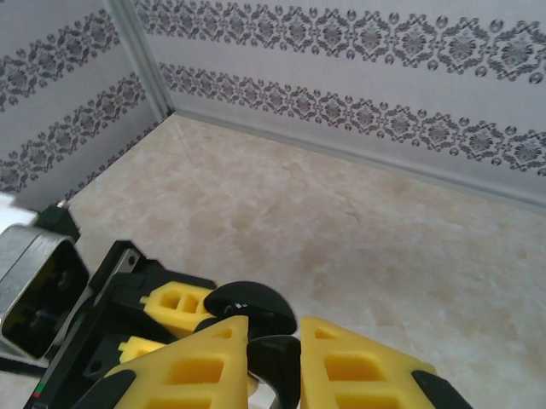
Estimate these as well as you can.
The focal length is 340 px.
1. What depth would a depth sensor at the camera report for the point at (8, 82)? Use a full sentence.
From the viewpoint of this photo, the point at (8, 82) is 57.0 cm away.
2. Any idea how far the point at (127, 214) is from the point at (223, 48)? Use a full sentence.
The vector from the point at (127, 214) to the point at (223, 48) has a length of 35.8 cm.
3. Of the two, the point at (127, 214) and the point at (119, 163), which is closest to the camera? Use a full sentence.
The point at (127, 214) and the point at (119, 163) differ in depth, and the closer of them is the point at (127, 214).
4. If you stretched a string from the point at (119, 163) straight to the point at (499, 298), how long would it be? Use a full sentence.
As the crow flies, the point at (119, 163) to the point at (499, 298) is 70.7 cm.
